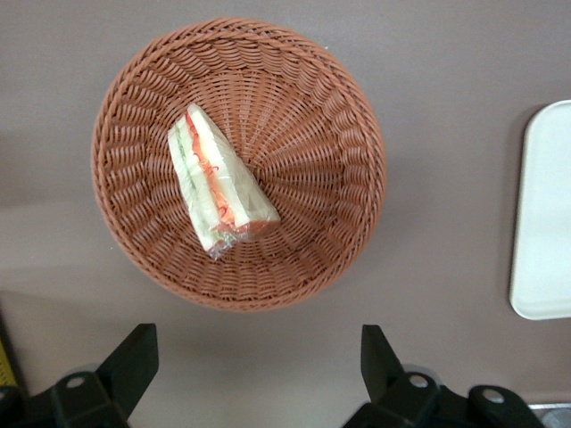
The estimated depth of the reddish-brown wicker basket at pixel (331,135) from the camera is 0.371 m.
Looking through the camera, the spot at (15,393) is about 0.113 m away.
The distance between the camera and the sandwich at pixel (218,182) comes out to 0.295 m.
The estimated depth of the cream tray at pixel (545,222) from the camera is 0.405 m.
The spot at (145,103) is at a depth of 0.345 m.
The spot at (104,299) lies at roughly 0.450 m from the camera.
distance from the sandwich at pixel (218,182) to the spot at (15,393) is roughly 0.204 m
